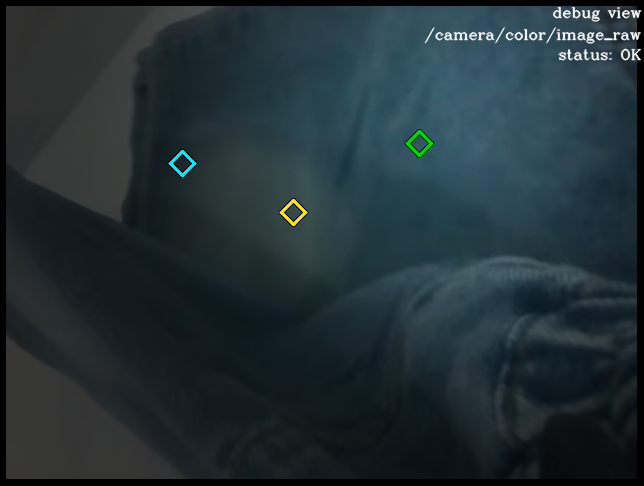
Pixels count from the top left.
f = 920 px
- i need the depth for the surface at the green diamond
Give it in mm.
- 321 millimetres.
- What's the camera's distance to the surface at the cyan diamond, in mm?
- 464 millimetres.
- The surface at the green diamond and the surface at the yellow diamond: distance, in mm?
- 80 millimetres.
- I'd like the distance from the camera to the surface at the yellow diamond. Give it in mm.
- 383 millimetres.
